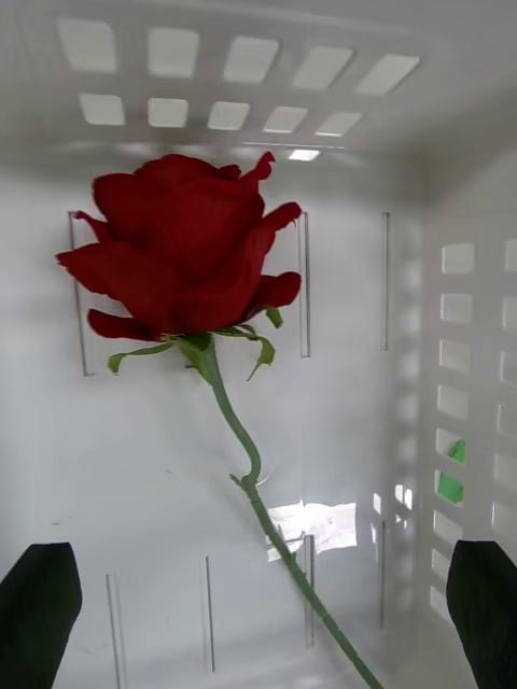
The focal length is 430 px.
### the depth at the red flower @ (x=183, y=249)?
I'd say 14.0 centimetres.

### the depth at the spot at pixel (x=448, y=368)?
I'd say 22.3 centimetres.

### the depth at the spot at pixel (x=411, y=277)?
I'd say 23.1 centimetres.

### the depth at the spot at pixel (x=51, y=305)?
I'd say 18.8 centimetres.

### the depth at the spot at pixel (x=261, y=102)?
I'd say 16.2 centimetres.

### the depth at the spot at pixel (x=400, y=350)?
I'd say 23.6 centimetres.

